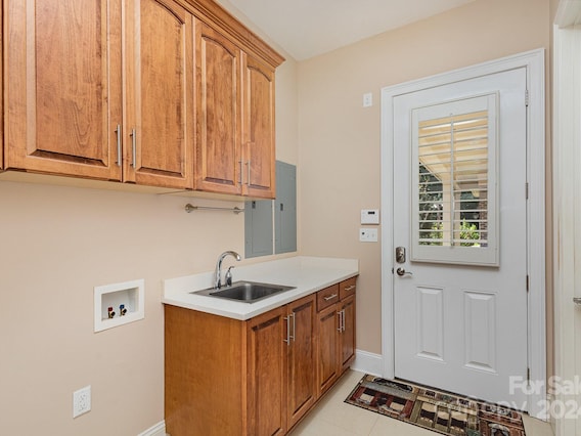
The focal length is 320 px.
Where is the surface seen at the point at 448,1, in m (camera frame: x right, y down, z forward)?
(1.14, -1.56, 2.30)

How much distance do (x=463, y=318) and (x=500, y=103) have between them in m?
1.52

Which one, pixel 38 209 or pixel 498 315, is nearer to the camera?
pixel 38 209

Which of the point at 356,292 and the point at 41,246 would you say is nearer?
the point at 41,246

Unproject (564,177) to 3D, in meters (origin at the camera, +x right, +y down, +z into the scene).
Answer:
(1.43, -0.21, 1.68)

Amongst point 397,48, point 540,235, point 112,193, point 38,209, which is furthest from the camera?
point 397,48

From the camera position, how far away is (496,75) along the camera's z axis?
220 cm

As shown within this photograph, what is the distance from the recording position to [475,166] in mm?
2253

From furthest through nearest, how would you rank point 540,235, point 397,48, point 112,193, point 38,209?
point 397,48 → point 540,235 → point 112,193 → point 38,209

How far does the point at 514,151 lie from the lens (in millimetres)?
2142

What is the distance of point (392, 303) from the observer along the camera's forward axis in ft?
8.49

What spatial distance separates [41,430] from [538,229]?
2.88 meters

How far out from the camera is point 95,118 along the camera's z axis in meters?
1.22

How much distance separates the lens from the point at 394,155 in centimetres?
259

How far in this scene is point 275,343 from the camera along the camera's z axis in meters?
1.72

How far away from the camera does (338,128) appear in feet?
9.45

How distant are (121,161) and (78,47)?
428mm

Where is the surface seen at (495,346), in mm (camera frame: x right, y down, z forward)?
(1410, 883, 2204)

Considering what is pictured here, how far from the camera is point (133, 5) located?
1342 millimetres

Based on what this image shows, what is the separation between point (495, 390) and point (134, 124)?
275cm

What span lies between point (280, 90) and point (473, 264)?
2116mm

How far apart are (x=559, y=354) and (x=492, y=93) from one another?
1.66 m

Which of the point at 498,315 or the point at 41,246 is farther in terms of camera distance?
the point at 498,315
